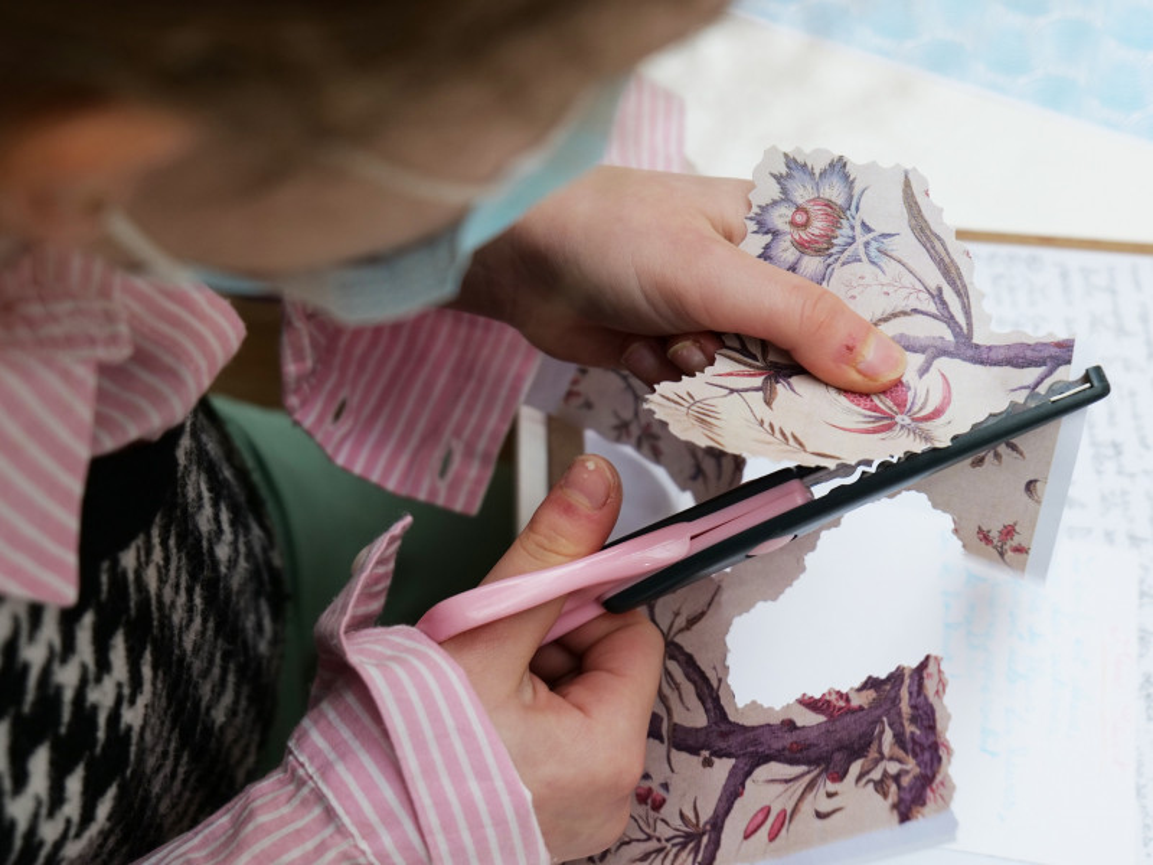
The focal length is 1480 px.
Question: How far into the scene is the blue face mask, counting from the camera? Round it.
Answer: Roughly 32 cm.

